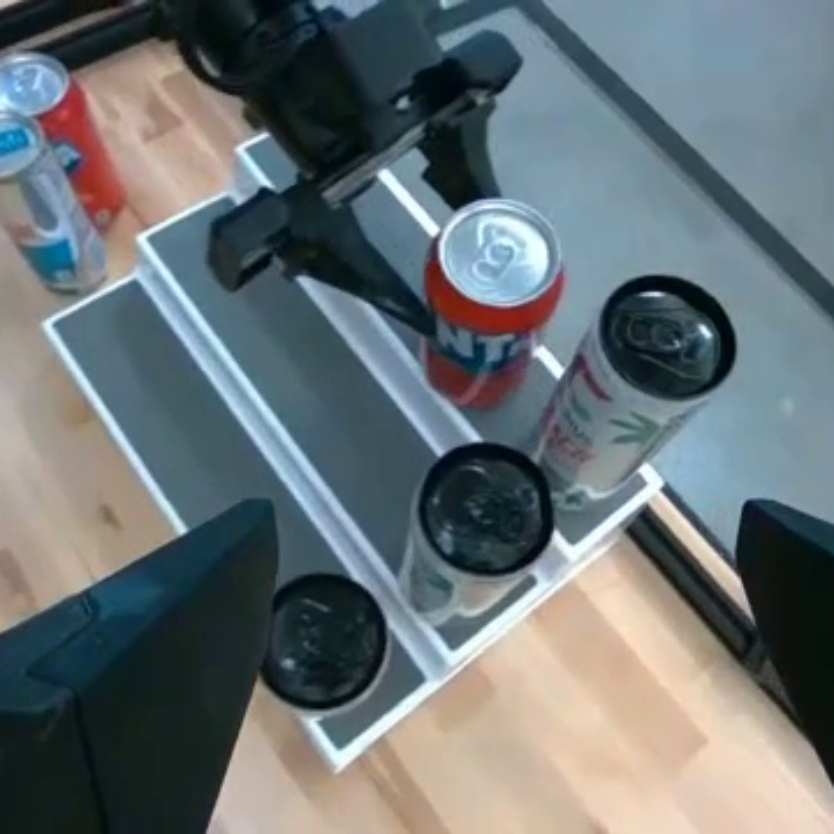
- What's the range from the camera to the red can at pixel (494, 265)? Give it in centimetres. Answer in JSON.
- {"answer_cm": 33.3}
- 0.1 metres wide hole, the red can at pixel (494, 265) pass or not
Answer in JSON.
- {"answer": true}
